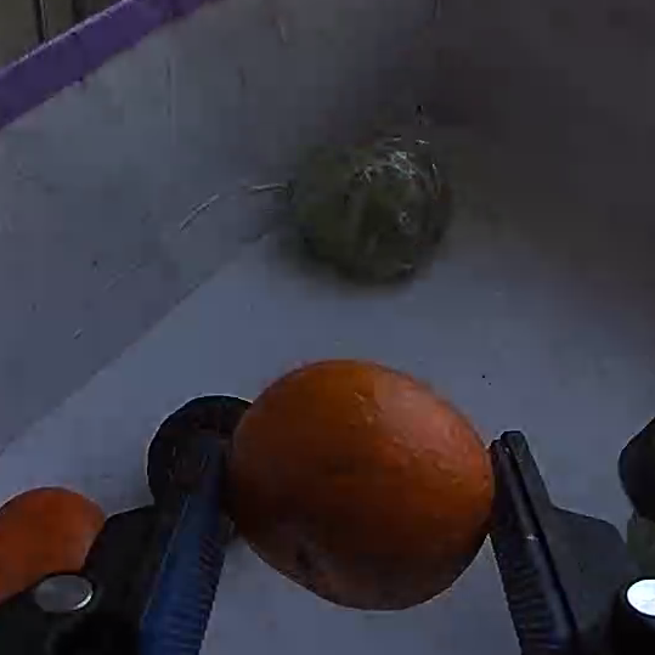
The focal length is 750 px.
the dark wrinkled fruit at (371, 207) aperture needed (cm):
5.9
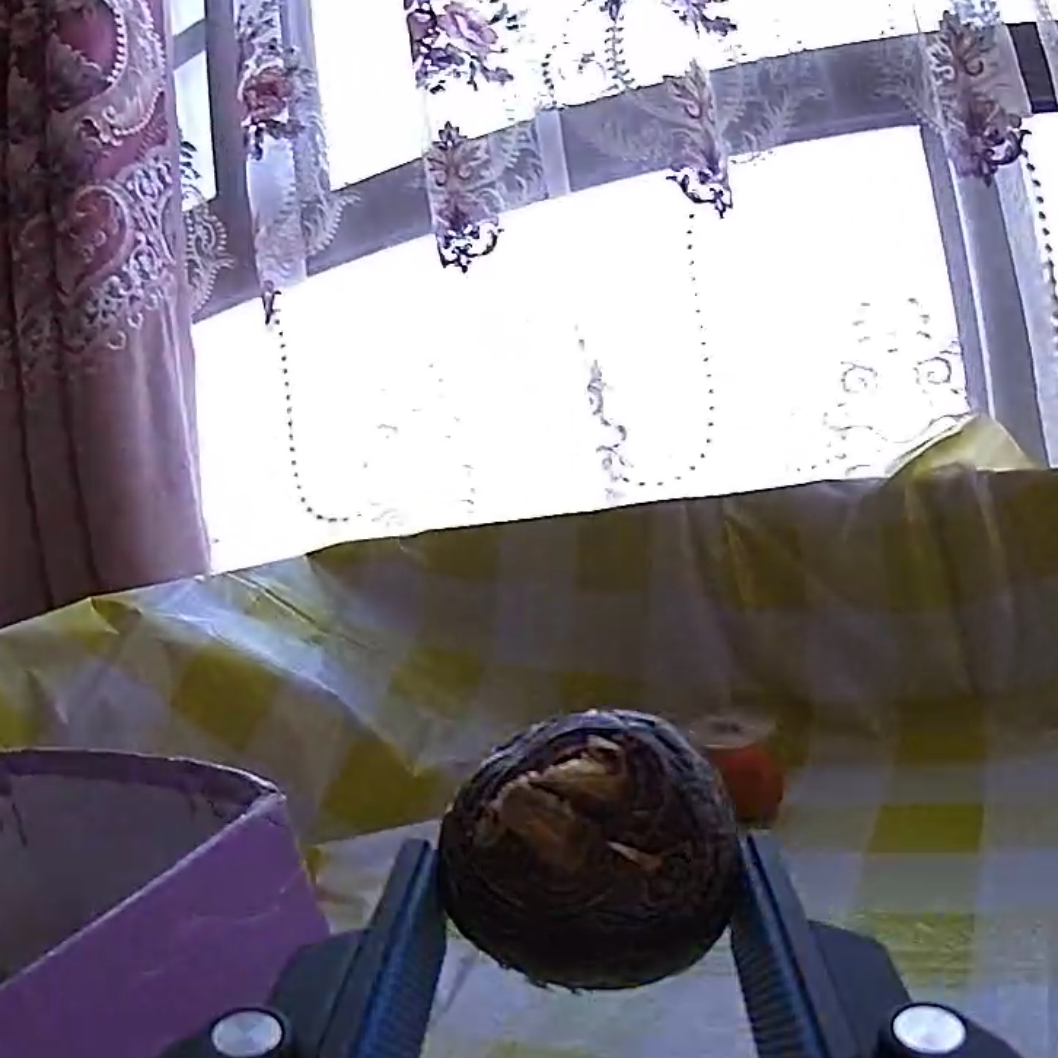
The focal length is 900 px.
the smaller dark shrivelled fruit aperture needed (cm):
3.9
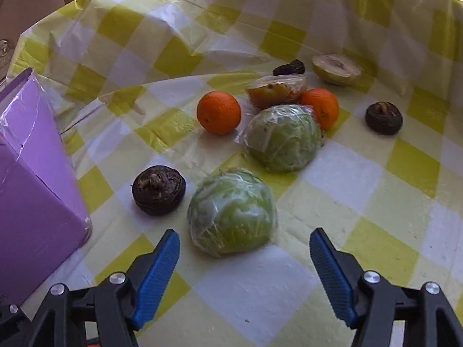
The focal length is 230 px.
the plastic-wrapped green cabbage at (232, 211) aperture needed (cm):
5.5
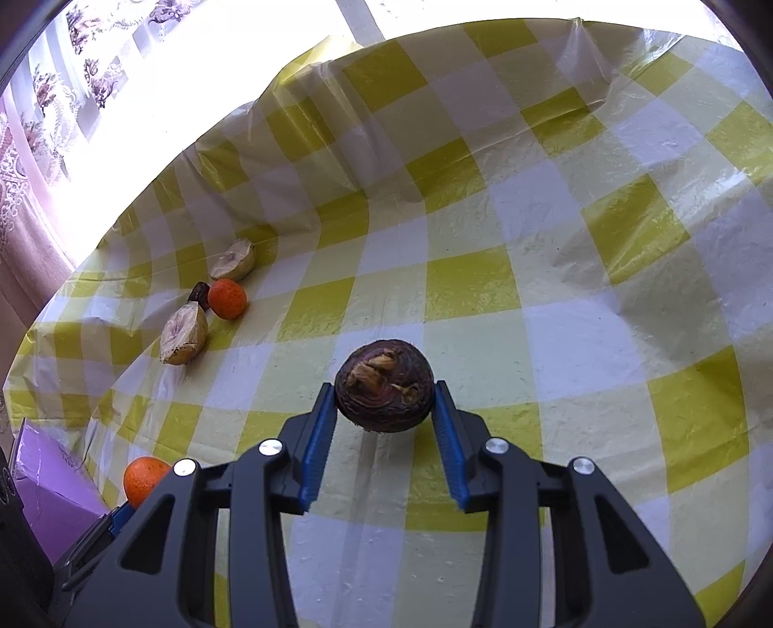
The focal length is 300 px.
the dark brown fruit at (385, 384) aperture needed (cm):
3.9
